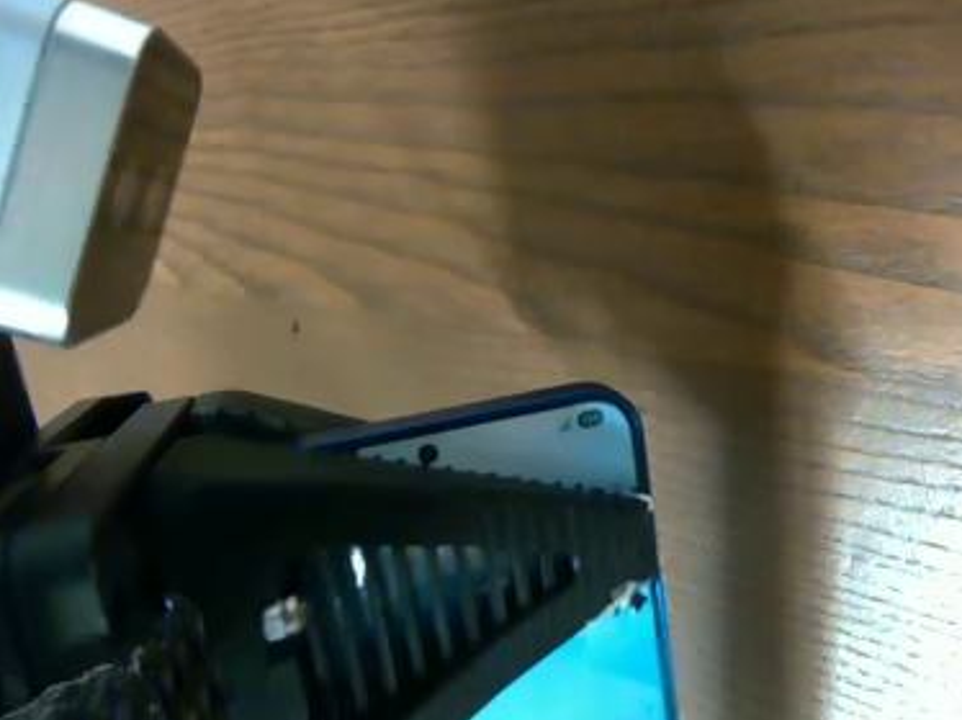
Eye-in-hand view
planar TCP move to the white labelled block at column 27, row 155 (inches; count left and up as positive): +3, +2
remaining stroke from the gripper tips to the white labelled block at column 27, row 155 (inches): 1
